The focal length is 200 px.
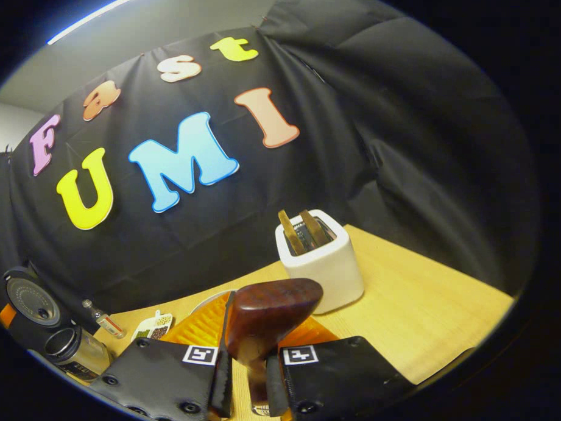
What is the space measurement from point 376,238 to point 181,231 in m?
0.646

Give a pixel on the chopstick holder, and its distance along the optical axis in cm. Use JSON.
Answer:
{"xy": [323, 268], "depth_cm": 29.2}

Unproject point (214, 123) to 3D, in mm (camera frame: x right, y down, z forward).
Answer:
(-235, -374, 632)

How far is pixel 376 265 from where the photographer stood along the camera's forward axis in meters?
0.416

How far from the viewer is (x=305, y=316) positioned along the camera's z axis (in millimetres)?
60

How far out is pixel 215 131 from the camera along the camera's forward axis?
0.635 meters

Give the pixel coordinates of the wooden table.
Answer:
(424,304)

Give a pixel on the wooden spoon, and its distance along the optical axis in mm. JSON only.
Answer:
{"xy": [271, 317], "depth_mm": 57}

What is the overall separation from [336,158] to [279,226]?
483mm

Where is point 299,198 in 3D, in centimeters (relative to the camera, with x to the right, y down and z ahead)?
(7.5, -5.3, 75.5)

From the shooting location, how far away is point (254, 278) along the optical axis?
23.66 inches

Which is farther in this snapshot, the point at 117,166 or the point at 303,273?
the point at 117,166

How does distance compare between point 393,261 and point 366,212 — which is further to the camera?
point 366,212

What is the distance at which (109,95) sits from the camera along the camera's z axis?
45.4 cm

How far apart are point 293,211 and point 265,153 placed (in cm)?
27.1

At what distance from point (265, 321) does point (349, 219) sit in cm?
82.4

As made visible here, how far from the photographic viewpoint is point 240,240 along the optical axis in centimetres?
69.0

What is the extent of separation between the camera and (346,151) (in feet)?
2.382

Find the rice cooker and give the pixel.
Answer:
(70,350)

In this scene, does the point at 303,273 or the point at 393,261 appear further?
the point at 393,261

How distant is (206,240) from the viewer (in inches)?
25.66
